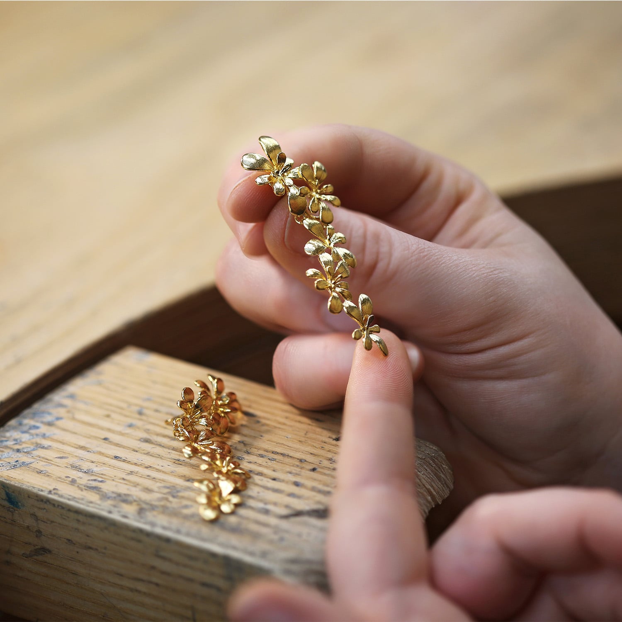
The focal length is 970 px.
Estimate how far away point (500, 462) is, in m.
0.258
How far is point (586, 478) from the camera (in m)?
0.253
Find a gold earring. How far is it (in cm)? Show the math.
Location: (320, 229)
Edge pixels: (268, 136), (385, 354)
Size in pixels = √((385 - 268)² + (354 - 136)²) = 247 px
Actual size ≈ 5.3 cm
Distance from the camera = focal length × actual size / size in pixels = 970 × 5.3 / 247 = 20.8 cm
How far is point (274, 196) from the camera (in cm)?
21.4
